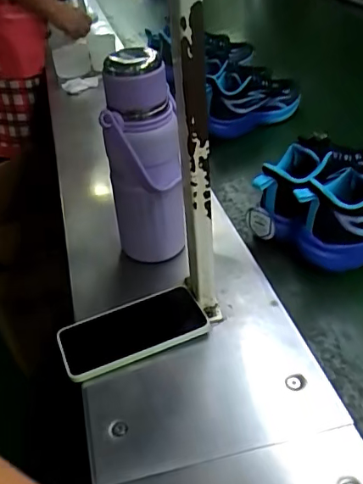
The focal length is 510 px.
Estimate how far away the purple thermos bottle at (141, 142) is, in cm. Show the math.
Endpoints: (130, 47), (154, 262)
Real span ≈ 26.4 cm
Apparent span = √((154 − 130)² + (262 − 47)²) = 216 px
Depth = focal length × real span ÷ apparent span = 510 × 26.4 ÷ 216 = 62.3 cm
